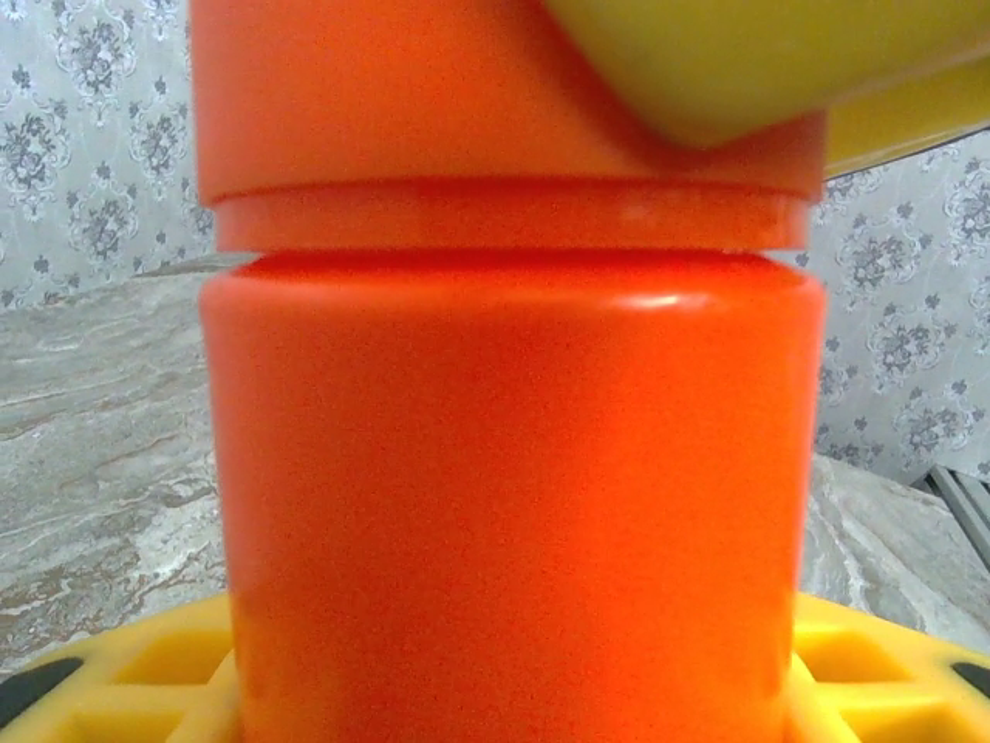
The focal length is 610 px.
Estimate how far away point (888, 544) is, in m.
0.436
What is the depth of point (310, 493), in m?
0.047
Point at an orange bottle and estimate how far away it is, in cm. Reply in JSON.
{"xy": [514, 406], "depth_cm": 4.3}
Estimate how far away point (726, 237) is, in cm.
4.6
